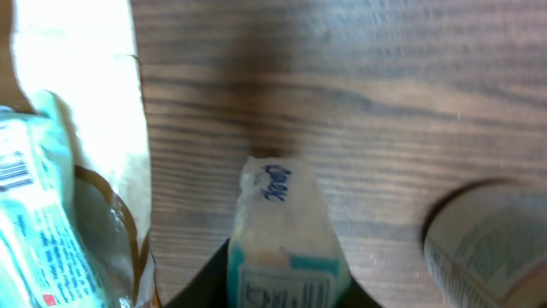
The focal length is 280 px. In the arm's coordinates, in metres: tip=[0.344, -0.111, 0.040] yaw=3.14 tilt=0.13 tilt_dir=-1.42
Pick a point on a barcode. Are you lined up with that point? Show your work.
Barcode: at (15, 178)
Spot straight below the gripper: (274, 191)
Offset right in the picture ~ -0.097 m
Offset up in the picture ~ 0.020 m
Picture right, in the arm's axes = (cos(yaw), sin(yaw)) = (cos(3.14), sin(3.14)) = (-1.000, 0.002)
Picture up, in the arm's axes = (-sin(yaw), cos(yaw)) = (-0.002, -1.000)
Move = offset right * picture right + offset up * picture up = -0.097 * (-1.000, 0.002) + 0.020 * (-0.002, -1.000) = (0.097, -0.020) m
New position = tip + move = (0.344, -0.111) + (0.097, -0.020) = (0.441, -0.131) m
Distance to move = sqrt(0.097**2 + (-0.020)**2) = 0.099 m
Lined up (within 0.02 m)? 0.099 >= 0.02, so no
